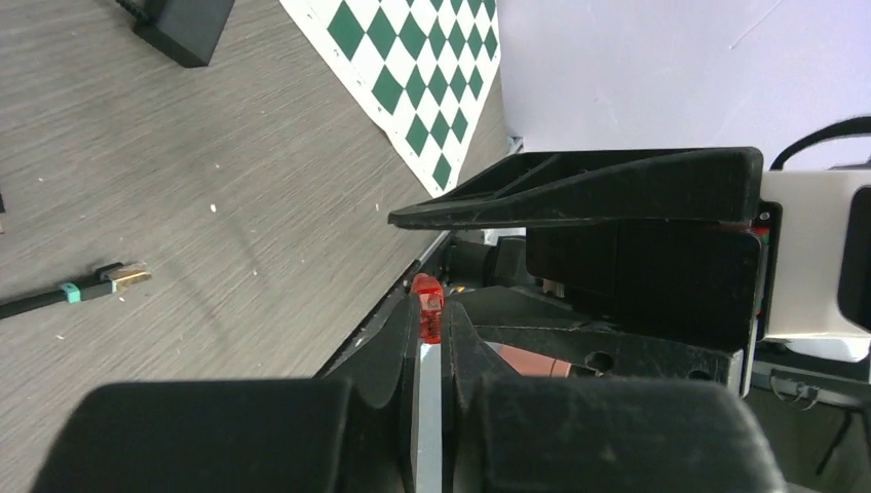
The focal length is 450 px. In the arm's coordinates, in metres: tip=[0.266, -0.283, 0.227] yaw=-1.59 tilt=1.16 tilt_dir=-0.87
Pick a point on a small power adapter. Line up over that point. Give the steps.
Small power adapter: at (180, 25)
Spot straight below the gripper: (105, 237)
Offset right in the picture: about 0.042 m
Offset up in the picture: about 0.119 m
Picture right, in the arm's axes = (cos(yaw), sin(yaw)) = (cos(-1.59), sin(-1.59)) = (-0.019, -1.000)
Picture up, in the arm's axes = (-sin(yaw), cos(yaw)) = (1.000, -0.019)
Move = offset right * picture right + offset up * picture up = 0.042 * (-0.019, -1.000) + 0.119 * (1.000, -0.019) = (0.118, -0.044) m
New position = tip + move = (0.266, -0.283) + (0.118, -0.044) = (0.384, -0.327) m
Distance to move = sqrt(0.118^2 + (-0.044)^2) = 0.126 m
Lined up before moving (within 0.02 m)? 0.126 >= 0.02, so no
